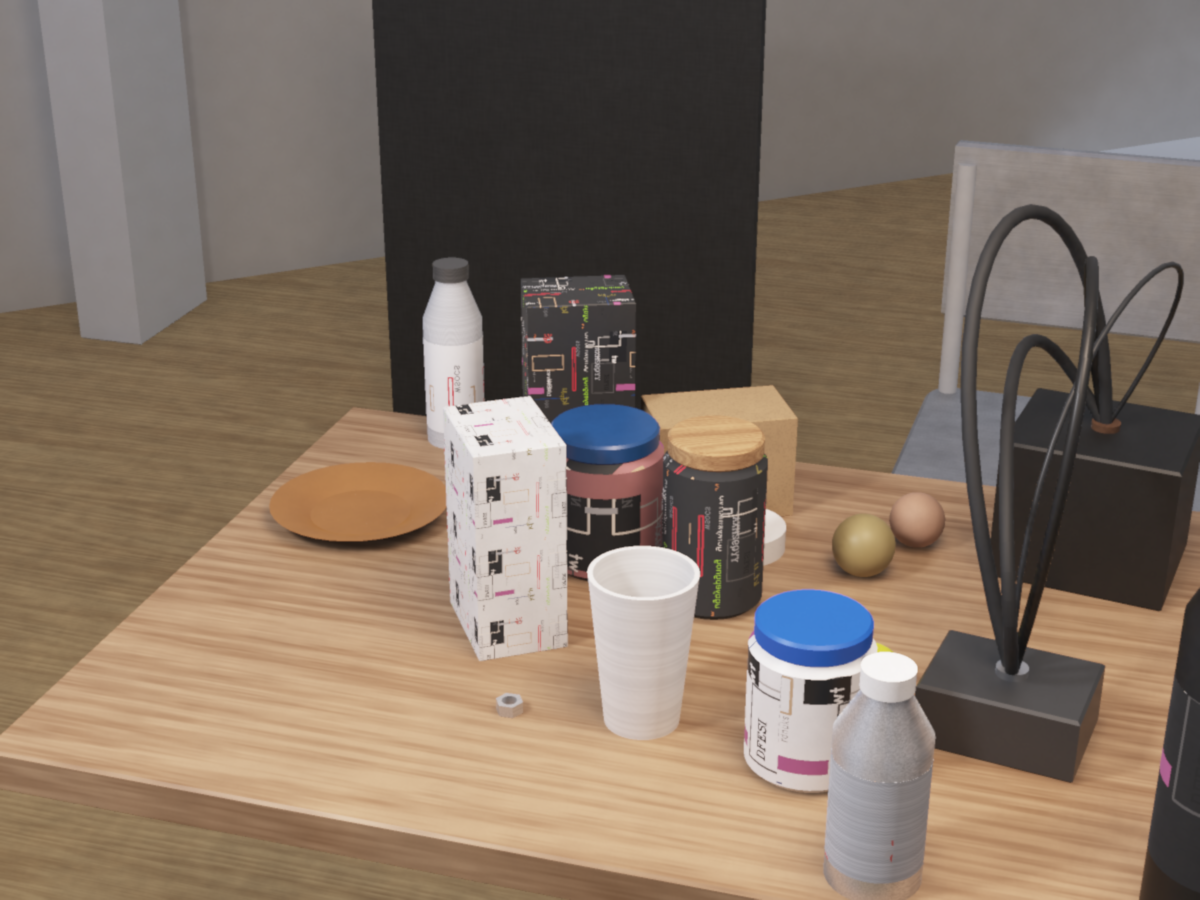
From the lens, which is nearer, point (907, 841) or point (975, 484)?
point (907, 841)

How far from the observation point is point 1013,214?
116.0 cm

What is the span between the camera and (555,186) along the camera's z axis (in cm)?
333.2

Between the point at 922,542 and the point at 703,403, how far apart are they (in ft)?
0.67

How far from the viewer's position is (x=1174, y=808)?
3.075 feet

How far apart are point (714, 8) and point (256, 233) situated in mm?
1865

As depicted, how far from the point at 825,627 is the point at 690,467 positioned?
0.681 feet

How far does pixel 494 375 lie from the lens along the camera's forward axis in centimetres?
353.2

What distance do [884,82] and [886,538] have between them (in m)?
4.20

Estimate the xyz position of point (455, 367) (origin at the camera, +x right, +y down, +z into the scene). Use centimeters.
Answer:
(-12.3, -7.0, 151.4)

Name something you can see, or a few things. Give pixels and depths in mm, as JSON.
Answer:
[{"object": "box", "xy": [506, 526], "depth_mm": 1190}, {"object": "cup", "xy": [642, 636], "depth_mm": 1098}]

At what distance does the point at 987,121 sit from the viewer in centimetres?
553.2

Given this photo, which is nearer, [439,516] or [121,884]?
[439,516]

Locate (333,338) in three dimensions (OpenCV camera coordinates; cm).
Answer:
(-63.5, -26.6, 423.4)

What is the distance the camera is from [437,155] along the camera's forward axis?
132.92 inches

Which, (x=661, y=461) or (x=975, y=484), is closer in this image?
(x=975, y=484)

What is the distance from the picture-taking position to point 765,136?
17.026 feet

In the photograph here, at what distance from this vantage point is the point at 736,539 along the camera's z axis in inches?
49.14
